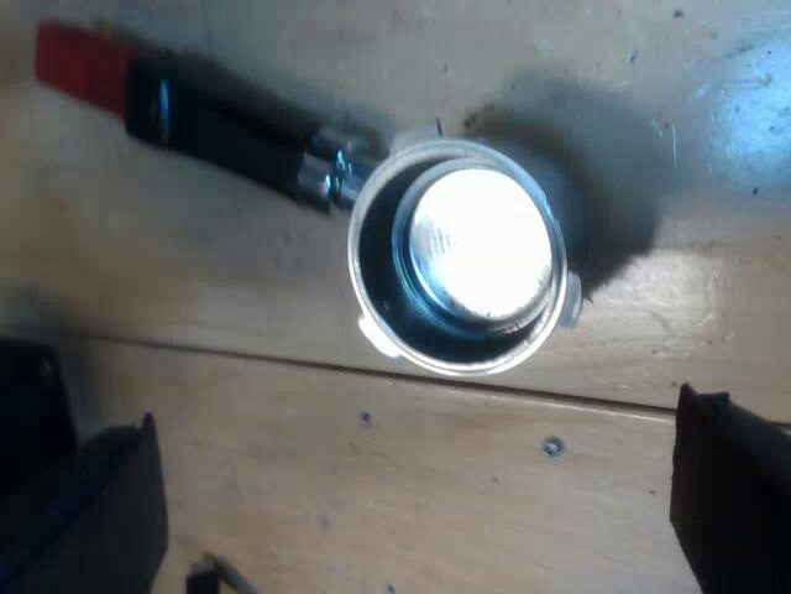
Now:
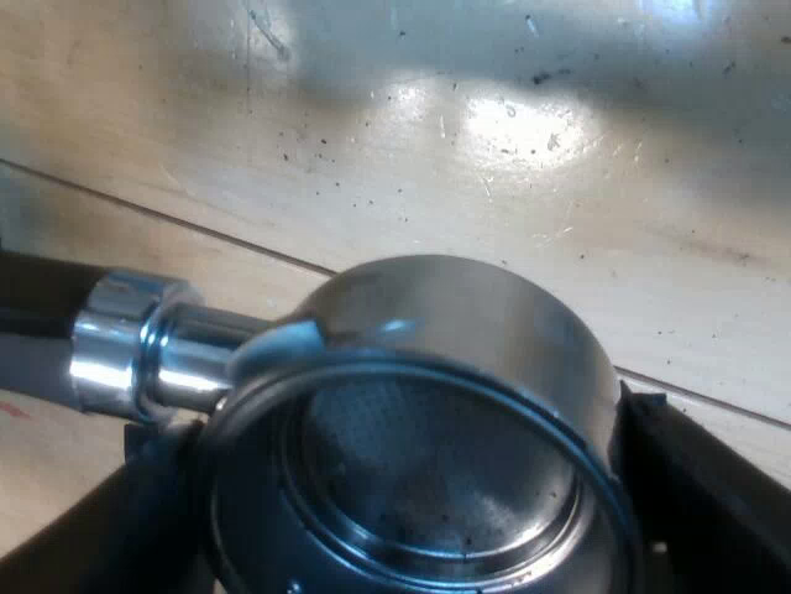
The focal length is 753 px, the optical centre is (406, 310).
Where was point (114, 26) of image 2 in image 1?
[129, 185]
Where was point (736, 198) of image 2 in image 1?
[676, 188]
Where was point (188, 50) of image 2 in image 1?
[185, 188]
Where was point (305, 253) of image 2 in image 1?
[306, 352]
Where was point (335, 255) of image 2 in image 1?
[331, 348]
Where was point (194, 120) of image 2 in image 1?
[198, 250]
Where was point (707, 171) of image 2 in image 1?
[639, 168]
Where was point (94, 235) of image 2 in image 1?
[136, 382]
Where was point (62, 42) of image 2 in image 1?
[94, 211]
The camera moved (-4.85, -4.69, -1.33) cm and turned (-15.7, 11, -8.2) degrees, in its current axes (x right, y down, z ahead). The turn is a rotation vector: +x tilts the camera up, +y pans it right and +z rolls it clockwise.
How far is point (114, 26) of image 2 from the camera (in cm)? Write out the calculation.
In image 1: (129, 185)
Lens distortion: small
With the camera's turn undone = (129, 185) rotated by (15.7, -11, 8.2) degrees = (-48, -129)
Shift in x = -48 - 114 = -162 px
Pixels from centre = -48 - 406 = -454 px
Depth = (focal length × move right - pixels from centre × move ahead) / shift = (753 × (-4.85) - (-454) × (-1.33)) / (-162) = (-3652.05 - 603.82) / (-162) = -4255.87 / (-162) = 26.3 cm
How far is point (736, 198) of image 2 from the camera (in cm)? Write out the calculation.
In image 1: (676, 188)
Lens distortion: small
With the camera's turn undone = (676, 188) rotated by (15.7, -11, 8.2) degrees = (565, 6)
Shift in y = 6 - 198 = -192 px
Pixels from centre = 6 - 310 = -304 px
Depth = (focal length × move down - pixels from centre × move ahead) / shift = (753 × (-4.69) - (-304) × (-1.33)) / (-192) = (-3531.57 - 404.32) / (-192) = -3935.89 / (-192) = 20.5 cm
